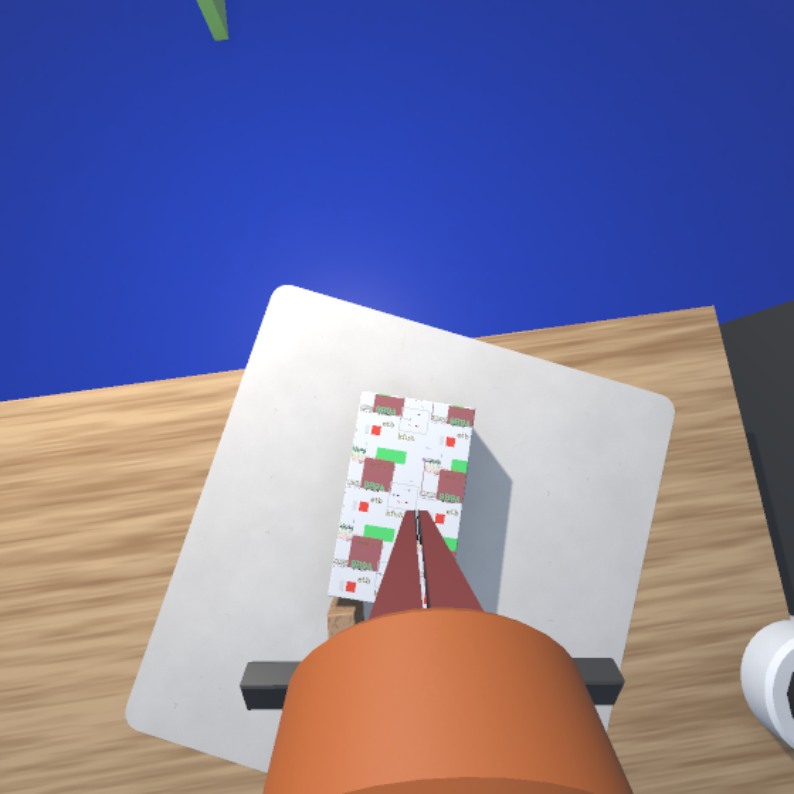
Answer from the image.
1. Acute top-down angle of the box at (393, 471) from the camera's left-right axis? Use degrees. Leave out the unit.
81
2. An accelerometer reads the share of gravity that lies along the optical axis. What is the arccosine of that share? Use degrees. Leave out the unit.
6
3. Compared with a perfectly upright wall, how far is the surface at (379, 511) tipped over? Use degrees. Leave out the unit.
90
